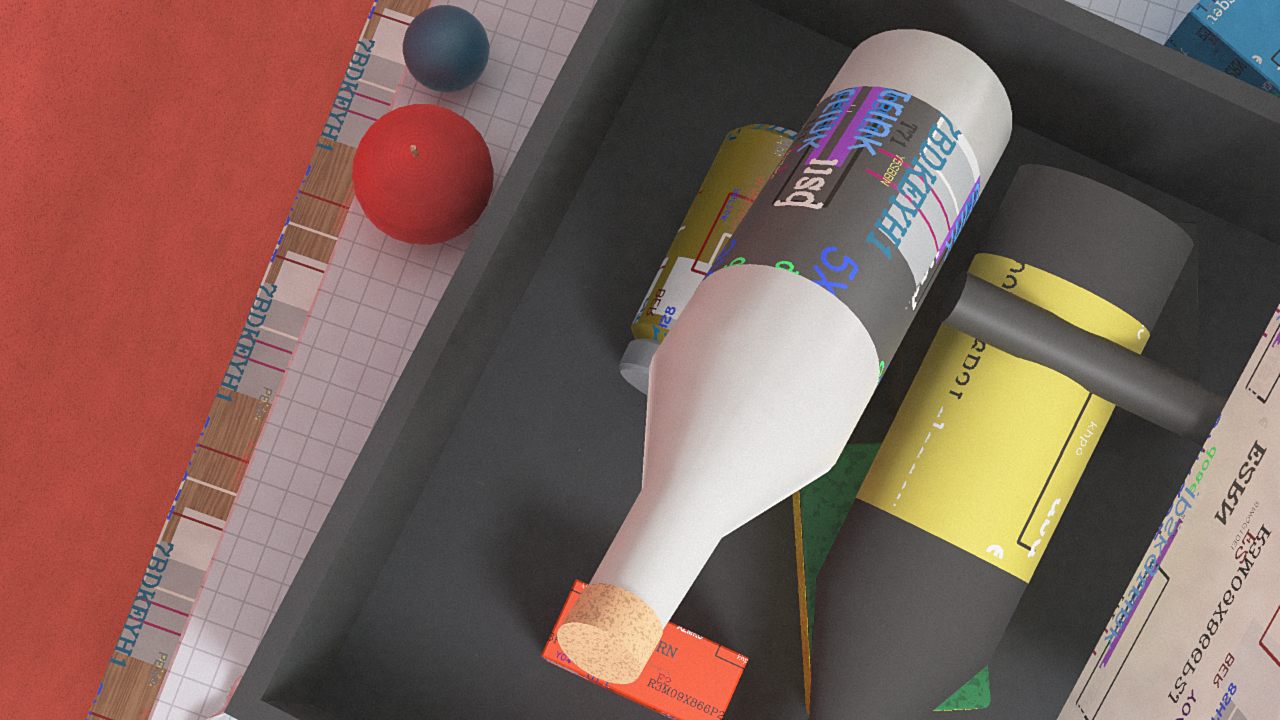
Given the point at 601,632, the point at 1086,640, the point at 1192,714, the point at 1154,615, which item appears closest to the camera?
the point at 601,632

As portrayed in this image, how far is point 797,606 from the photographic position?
2.694ft

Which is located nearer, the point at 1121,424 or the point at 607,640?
the point at 607,640

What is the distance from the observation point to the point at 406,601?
0.821 m

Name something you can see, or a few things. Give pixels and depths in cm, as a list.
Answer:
- bottle [795,324]: 64.6 cm

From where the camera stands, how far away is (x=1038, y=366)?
711 mm

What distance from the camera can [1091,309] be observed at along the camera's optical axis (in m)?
0.712

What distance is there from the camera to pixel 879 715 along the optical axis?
722mm

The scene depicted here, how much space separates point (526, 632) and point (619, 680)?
0.218 m

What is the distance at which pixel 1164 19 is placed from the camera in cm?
88.0

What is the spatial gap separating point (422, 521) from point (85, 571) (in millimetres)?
617

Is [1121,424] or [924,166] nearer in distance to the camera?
[924,166]

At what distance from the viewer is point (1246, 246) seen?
0.855 meters

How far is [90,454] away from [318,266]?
0.331m

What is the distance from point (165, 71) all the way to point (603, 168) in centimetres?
43.4

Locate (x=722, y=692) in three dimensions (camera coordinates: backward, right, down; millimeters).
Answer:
(-753, 34, 135)

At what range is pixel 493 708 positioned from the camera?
0.812m

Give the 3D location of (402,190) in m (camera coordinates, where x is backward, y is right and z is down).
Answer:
(-0.804, -0.103, -0.073)
